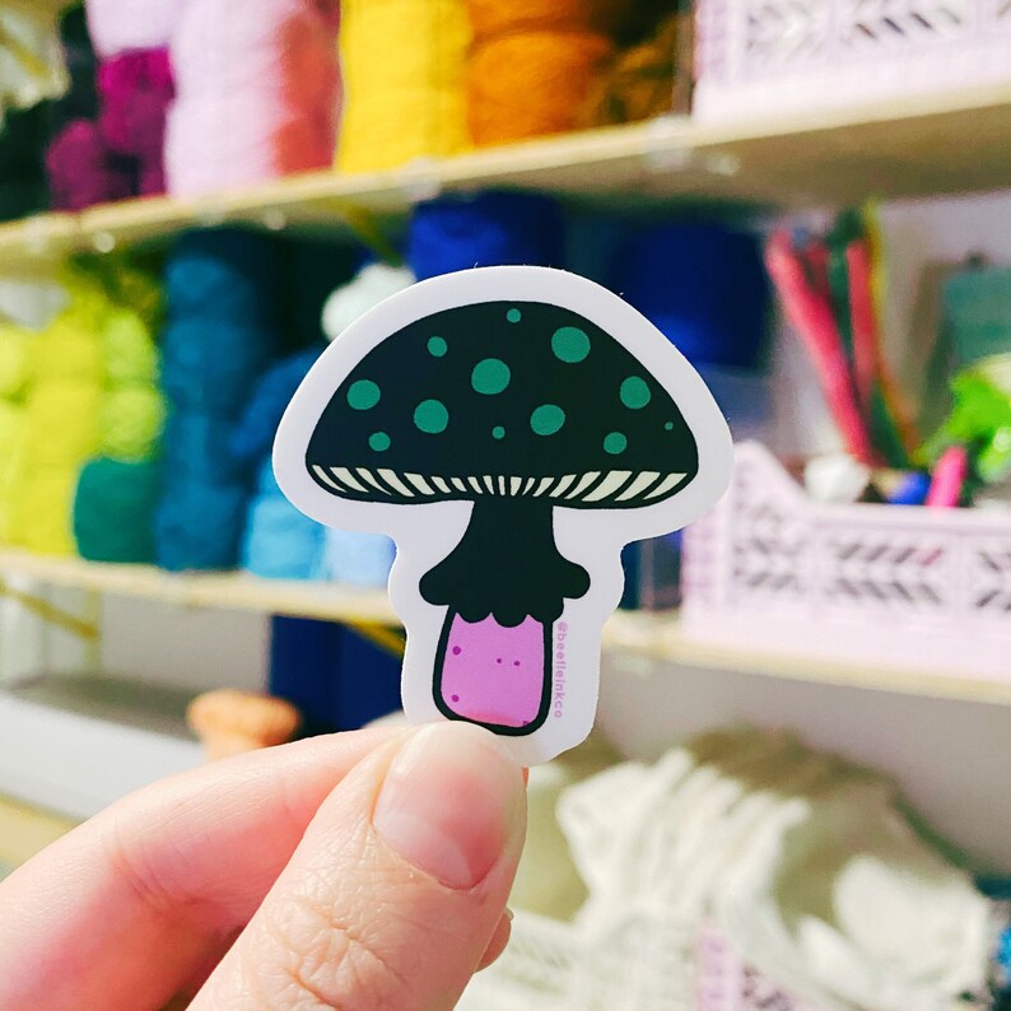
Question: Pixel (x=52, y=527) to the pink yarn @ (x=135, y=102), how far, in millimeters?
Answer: Approximately 322 mm.

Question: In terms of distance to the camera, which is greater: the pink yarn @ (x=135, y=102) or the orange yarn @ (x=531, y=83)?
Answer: The pink yarn.

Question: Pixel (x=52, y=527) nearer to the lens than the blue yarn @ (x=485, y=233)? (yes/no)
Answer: No.

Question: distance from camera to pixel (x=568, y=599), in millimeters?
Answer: Approximately 602 mm.

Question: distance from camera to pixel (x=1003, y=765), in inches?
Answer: Approximately 36.8 in.

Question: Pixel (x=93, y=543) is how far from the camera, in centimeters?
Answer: Approximately 108.6 cm.

